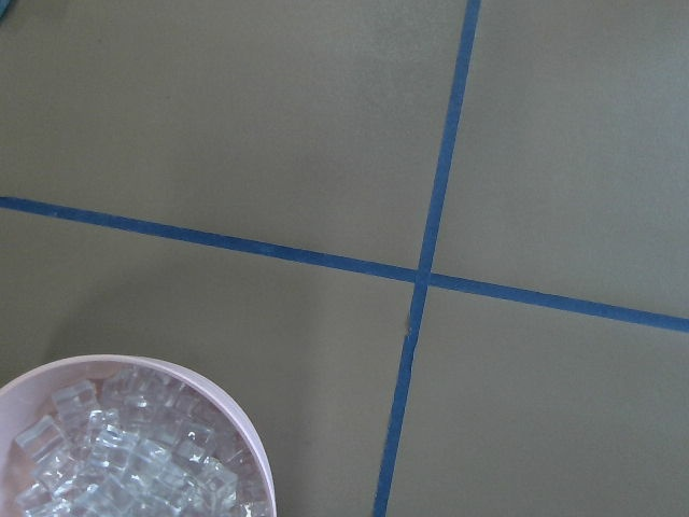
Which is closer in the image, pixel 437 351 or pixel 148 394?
pixel 148 394

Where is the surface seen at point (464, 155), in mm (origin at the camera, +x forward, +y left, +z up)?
(380, -91, 77)

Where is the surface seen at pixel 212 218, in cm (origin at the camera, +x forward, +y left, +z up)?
(38.5, 10.3, 3.0)

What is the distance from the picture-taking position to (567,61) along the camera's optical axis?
1.245ft

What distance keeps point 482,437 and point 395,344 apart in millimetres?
96

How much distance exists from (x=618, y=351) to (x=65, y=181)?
1.458 ft

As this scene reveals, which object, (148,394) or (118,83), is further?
(118,83)

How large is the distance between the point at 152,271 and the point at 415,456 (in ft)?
0.805

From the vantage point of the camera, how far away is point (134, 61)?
38.9cm

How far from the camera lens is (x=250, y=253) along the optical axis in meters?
0.383

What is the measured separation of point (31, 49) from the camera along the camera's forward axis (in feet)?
1.284

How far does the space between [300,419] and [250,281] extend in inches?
4.41

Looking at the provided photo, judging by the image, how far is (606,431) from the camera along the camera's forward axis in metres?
0.374

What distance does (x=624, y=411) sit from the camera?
1.225 feet

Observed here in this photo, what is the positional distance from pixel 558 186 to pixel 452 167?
0.081m

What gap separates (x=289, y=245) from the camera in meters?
0.383

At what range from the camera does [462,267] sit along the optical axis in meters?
0.379

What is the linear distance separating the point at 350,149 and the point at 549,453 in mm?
276

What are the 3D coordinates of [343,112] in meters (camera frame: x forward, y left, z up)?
(0.383, 0.001, 0.111)

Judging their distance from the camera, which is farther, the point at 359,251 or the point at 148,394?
the point at 359,251

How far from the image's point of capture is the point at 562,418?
1.229 feet
